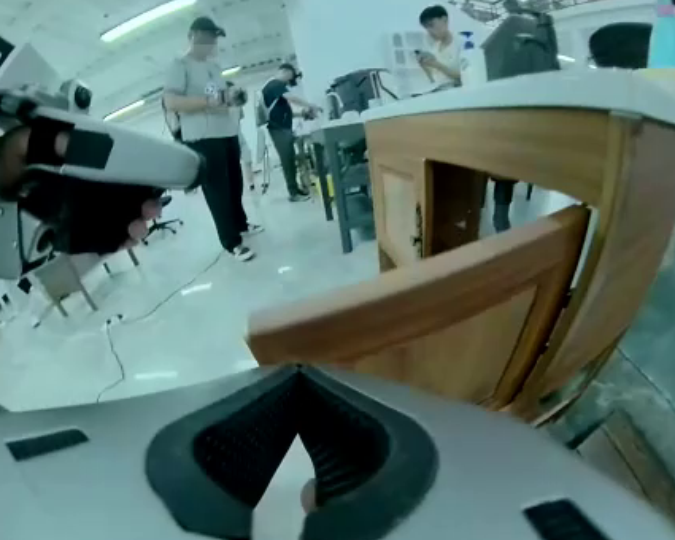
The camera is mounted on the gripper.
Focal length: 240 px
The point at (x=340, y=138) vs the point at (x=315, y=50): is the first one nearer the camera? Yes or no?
Yes
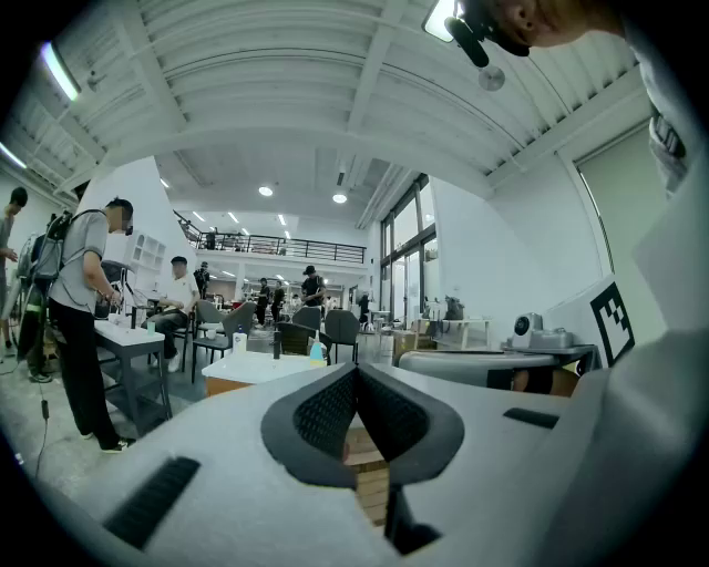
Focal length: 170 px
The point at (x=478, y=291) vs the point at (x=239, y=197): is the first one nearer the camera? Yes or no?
Yes
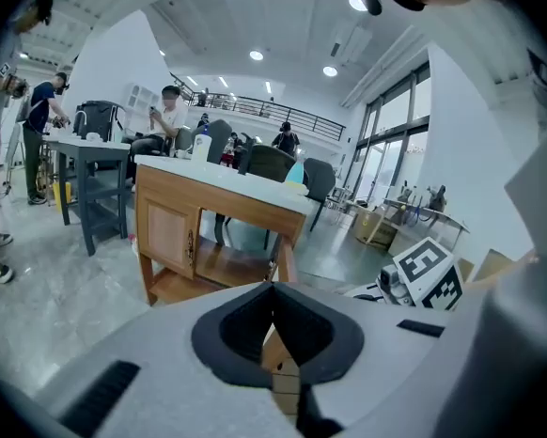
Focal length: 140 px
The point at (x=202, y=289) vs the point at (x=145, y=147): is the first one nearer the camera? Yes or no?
Yes
